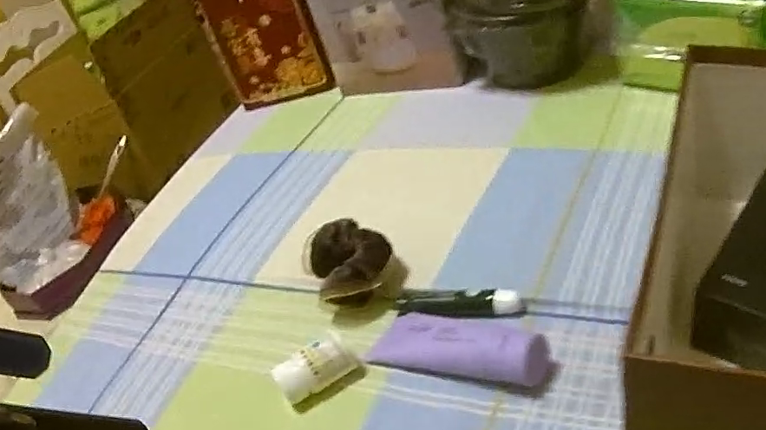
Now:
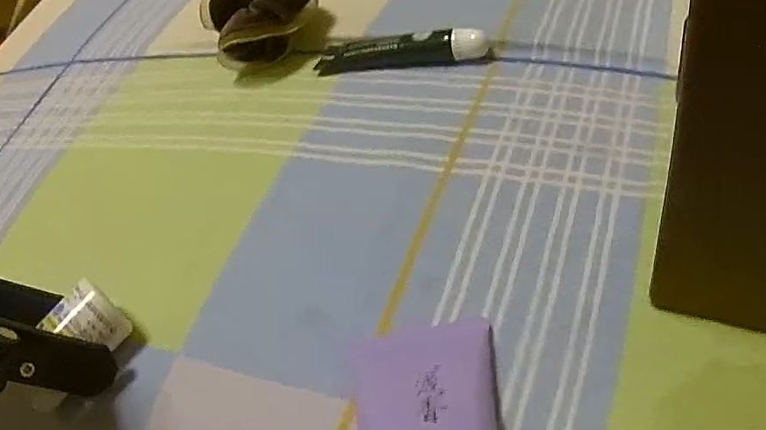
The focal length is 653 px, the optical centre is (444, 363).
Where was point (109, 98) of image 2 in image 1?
[227, 320]
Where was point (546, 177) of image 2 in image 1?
[562, 419]
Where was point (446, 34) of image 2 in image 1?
[490, 294]
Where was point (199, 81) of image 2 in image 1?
[301, 316]
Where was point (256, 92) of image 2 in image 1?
[349, 333]
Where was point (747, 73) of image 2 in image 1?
[657, 403]
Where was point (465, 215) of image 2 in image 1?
out of view
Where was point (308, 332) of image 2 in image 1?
out of view
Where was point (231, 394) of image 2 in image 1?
out of view
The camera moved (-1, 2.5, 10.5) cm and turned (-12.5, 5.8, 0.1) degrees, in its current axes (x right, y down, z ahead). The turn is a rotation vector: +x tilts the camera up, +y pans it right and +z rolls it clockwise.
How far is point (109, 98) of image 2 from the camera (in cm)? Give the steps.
Match in image 1: (227, 320)
Lens distortion: too large to triangulate
Depth ≈ 31.3 cm
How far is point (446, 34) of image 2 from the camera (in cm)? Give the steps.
Match in image 1: (490, 294)
Lens distortion: too large to triangulate
Depth ≈ 26.9 cm
